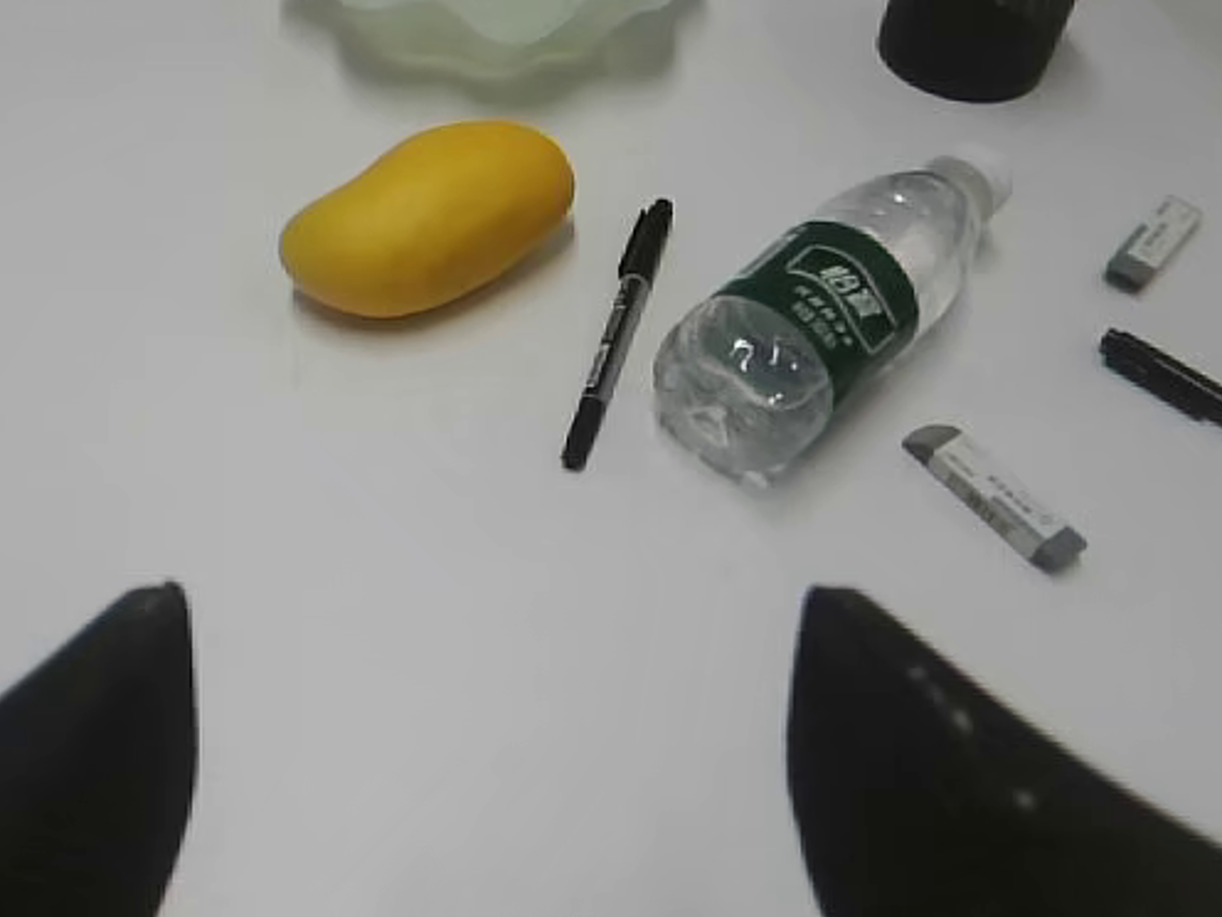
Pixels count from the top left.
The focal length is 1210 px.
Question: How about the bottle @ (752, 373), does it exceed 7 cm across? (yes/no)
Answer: no

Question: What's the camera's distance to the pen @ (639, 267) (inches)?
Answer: 18.8 in

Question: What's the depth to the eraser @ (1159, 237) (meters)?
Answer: 0.484 m

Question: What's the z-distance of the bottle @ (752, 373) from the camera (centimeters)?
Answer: 39.4 cm

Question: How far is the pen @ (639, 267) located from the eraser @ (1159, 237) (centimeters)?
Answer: 20.6 cm

